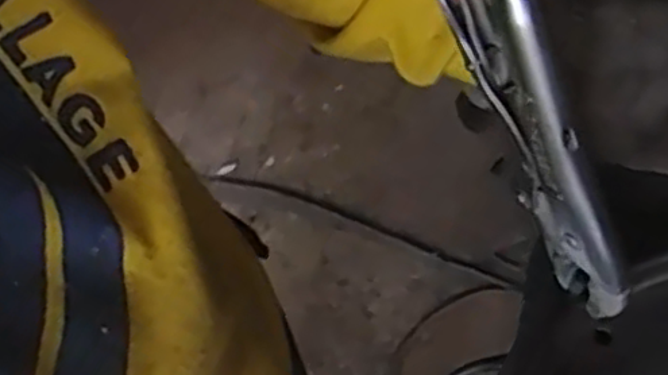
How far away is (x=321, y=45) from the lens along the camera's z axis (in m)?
0.39

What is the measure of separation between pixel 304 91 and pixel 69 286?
4.244 feet

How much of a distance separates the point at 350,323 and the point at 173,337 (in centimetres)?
103.2

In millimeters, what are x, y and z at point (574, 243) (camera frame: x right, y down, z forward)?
(88, 21, 305)

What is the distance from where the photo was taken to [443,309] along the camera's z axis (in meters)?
1.25

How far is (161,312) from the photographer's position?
24.8cm

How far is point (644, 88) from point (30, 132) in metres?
0.24

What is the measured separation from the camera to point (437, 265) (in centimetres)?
130.1

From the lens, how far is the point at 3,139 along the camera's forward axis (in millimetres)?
217

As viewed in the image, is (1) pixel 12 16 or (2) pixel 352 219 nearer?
(1) pixel 12 16

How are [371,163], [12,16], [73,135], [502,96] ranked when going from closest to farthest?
[12,16] → [73,135] → [502,96] → [371,163]

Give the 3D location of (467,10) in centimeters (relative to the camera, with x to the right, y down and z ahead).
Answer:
(4.3, -5.7, 26.8)

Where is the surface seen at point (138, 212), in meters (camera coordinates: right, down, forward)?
(-0.054, 0.007, 0.248)

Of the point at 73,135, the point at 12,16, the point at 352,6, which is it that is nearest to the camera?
the point at 12,16

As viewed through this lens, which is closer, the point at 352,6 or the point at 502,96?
the point at 502,96

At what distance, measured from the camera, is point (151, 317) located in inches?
9.68

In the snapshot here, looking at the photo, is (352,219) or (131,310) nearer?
(131,310)

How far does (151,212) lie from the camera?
0.821ft

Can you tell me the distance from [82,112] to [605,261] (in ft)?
0.60

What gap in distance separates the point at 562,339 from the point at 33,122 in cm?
21.6

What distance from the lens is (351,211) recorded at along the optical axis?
56.83 inches

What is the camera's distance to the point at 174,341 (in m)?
0.25

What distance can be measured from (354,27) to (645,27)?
126 millimetres
